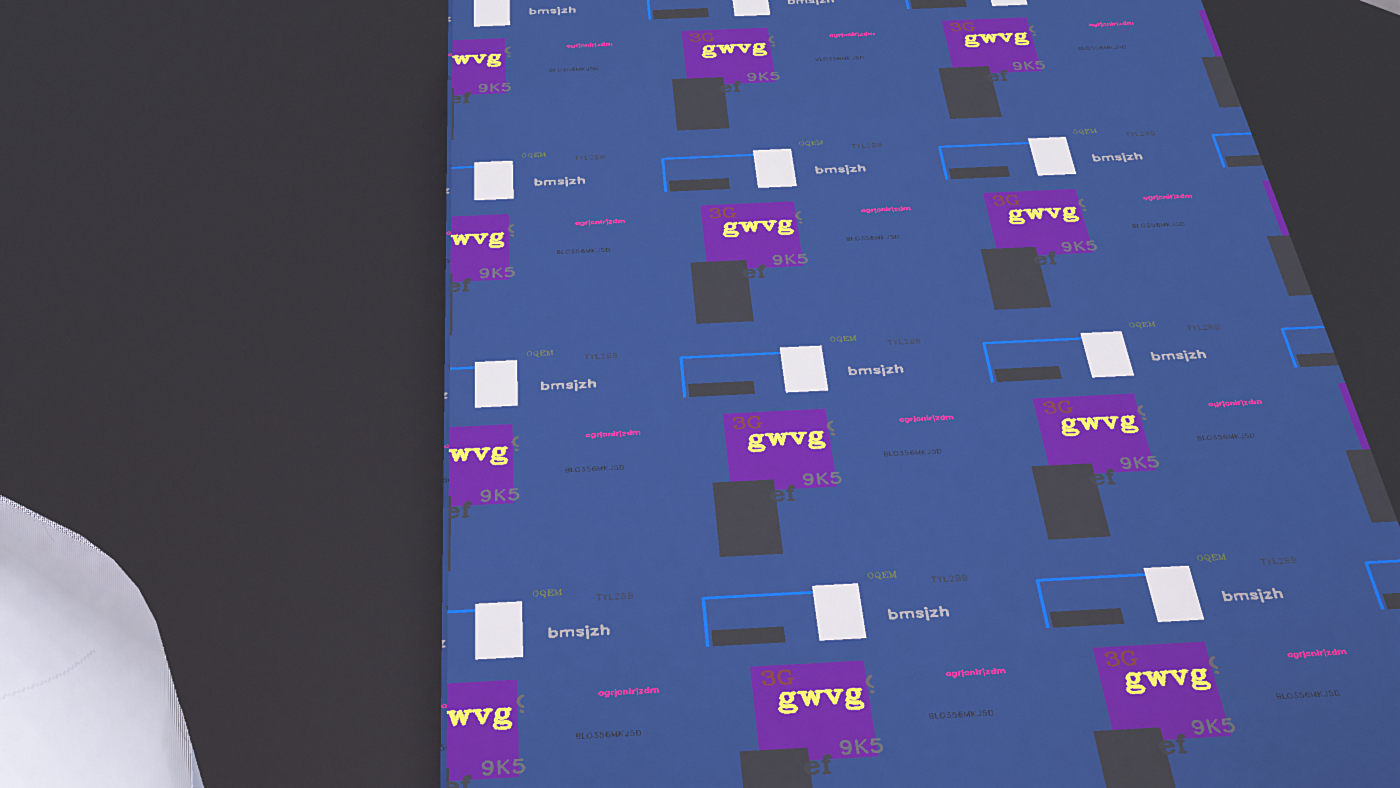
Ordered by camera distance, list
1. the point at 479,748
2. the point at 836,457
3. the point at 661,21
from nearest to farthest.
1. the point at 479,748
2. the point at 836,457
3. the point at 661,21

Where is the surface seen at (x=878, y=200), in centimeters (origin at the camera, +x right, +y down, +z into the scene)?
(3.5, -3.8, 43.2)

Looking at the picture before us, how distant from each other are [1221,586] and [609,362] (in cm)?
11.5

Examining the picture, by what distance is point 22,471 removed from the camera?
1.353 feet

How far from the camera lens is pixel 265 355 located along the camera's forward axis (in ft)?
1.42

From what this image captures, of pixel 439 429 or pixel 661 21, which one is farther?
pixel 661 21

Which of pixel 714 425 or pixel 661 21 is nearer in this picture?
pixel 714 425

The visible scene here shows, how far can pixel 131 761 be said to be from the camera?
0.23m

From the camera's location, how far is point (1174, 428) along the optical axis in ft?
1.28

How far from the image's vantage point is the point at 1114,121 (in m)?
0.45

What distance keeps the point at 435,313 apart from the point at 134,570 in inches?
3.22

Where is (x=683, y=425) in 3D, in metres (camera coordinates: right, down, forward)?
(-0.003, 0.006, 0.391)

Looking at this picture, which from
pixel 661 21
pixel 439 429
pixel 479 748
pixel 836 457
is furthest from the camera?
pixel 661 21

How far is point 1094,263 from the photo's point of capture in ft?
1.38

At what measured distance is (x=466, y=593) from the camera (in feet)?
1.20

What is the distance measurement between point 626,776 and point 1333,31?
26.9 centimetres

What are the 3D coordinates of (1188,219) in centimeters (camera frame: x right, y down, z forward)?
(9.5, -3.4, 42.9)

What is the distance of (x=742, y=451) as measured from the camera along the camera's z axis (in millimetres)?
387

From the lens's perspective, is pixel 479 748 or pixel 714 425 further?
pixel 714 425

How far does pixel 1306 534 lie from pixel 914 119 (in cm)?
12.4

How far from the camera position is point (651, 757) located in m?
0.34

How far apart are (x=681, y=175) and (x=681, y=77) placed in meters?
0.03

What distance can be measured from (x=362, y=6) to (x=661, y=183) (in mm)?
114
